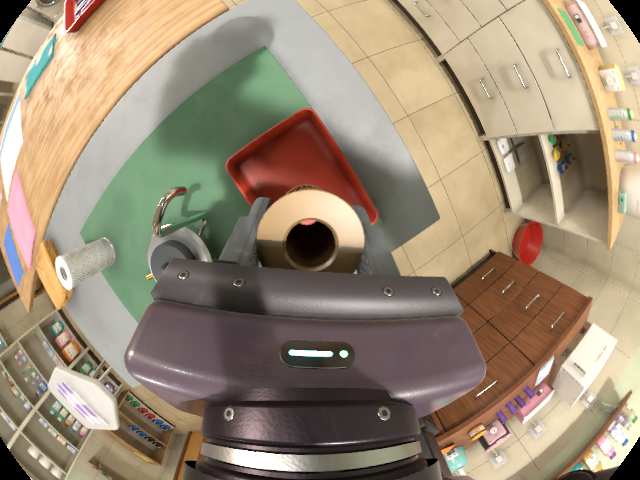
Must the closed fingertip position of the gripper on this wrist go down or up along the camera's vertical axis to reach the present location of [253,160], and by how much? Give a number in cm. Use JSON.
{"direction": "up", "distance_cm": 9.2}

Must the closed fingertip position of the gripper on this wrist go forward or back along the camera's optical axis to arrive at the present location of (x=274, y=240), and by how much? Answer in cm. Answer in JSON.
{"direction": "back", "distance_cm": 4.7}

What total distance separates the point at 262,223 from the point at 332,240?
0.139 ft

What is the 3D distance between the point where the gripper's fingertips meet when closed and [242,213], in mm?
189

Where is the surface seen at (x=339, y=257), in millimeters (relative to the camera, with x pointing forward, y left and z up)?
(121, -10, -9)

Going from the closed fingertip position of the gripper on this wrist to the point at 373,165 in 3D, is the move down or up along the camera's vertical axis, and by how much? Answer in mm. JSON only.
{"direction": "up", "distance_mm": 92}

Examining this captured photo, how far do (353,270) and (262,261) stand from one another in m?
0.05

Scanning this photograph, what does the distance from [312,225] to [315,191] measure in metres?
0.12

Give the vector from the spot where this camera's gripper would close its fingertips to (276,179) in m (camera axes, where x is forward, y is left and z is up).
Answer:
(0.142, 0.053, 0.065)

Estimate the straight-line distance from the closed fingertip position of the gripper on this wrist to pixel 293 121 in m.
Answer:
0.17

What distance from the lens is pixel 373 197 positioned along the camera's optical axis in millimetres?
333

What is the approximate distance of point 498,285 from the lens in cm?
98.5

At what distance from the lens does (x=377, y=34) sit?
0.88 m

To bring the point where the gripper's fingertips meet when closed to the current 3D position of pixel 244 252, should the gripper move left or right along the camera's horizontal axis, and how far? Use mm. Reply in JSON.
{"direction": "left", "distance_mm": 28}

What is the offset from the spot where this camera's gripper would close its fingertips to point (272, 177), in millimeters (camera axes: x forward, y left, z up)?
(141, 59, 68)

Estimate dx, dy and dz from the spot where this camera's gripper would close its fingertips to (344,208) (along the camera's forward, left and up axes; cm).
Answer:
(-4.9, -2.0, -0.3)

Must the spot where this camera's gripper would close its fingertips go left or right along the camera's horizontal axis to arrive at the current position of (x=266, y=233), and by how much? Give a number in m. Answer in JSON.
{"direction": "left", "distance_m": 0.020}

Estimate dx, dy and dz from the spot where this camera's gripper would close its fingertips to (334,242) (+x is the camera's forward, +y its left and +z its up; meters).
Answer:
(-0.038, -0.015, -0.021)

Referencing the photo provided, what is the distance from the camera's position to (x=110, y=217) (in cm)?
29.6

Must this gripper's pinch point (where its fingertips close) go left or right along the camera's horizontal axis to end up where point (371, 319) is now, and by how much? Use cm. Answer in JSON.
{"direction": "right", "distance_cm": 2.3}
